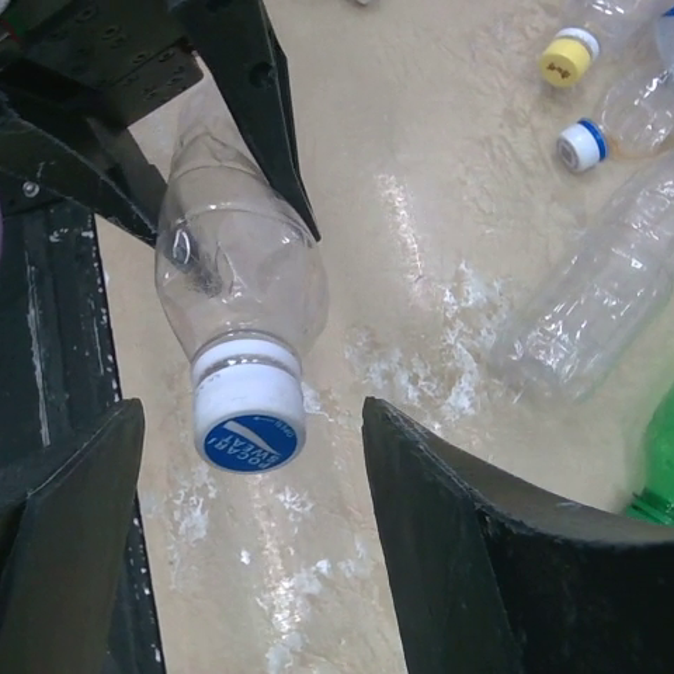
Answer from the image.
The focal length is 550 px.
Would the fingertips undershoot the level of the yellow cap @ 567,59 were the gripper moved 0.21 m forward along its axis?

yes

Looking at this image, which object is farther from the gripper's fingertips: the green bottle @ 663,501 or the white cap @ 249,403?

the green bottle

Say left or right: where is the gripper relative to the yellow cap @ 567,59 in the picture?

left

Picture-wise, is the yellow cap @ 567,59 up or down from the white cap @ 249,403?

up

